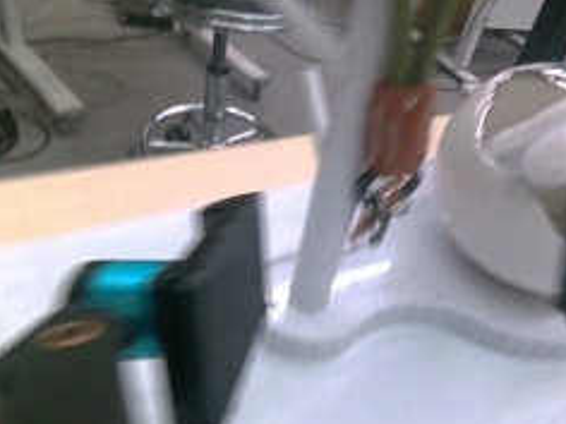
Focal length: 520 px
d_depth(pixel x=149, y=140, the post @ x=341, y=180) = 1109 mm.
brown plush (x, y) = Not in the image.
